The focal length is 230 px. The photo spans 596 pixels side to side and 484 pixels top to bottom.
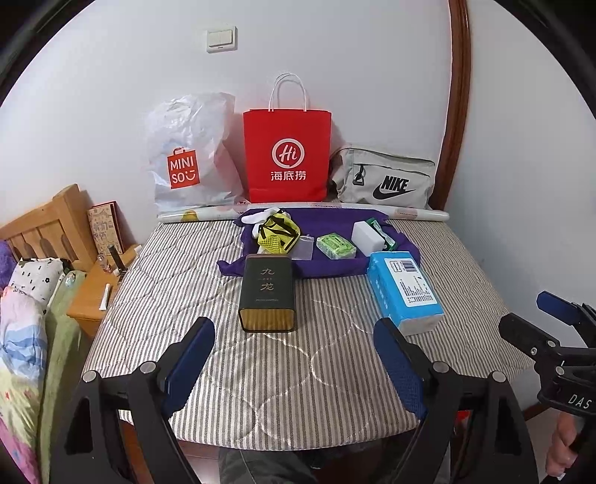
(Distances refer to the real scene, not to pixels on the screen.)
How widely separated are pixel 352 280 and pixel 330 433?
0.948 ft

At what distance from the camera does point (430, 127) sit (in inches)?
24.73

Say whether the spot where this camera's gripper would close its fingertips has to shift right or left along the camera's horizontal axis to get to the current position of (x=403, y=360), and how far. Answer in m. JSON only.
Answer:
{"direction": "right", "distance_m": 0.044}

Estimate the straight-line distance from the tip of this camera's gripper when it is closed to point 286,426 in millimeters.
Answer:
208

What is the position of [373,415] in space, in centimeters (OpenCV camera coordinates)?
(10.7, 21.3, 24.4)

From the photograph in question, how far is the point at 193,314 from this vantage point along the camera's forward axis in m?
0.365

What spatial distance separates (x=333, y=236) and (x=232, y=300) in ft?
0.820

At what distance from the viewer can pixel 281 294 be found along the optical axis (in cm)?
32.7

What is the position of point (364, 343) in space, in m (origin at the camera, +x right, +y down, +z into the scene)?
(0.111, 0.134, 0.332)

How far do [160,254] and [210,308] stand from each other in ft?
0.738

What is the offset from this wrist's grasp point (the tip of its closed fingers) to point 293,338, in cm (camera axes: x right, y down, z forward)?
(-0.1, 8.8, 21.0)

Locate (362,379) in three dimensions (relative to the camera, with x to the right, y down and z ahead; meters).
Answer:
(0.099, 0.175, 0.287)

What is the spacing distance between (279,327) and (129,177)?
29.74 inches

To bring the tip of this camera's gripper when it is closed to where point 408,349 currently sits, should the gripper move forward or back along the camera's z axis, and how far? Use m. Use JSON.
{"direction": "back", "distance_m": 0.049}

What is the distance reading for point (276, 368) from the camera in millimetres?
301

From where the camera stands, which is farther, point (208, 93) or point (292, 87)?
point (292, 87)

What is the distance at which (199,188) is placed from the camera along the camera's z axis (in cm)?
53.5

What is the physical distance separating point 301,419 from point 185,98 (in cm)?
69.5

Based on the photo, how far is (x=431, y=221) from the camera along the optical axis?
0.648 meters

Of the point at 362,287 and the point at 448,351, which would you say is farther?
the point at 362,287

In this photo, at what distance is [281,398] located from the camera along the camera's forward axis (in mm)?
266

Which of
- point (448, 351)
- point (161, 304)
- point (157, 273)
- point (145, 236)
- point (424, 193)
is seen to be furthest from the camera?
point (145, 236)

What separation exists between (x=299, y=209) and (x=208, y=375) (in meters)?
0.437

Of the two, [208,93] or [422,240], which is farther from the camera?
[422,240]

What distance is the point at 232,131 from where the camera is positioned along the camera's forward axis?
0.555 metres

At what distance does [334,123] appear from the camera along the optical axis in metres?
0.621

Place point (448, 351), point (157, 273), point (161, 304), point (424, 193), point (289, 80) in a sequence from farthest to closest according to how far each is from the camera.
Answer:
point (424, 193), point (289, 80), point (157, 273), point (161, 304), point (448, 351)
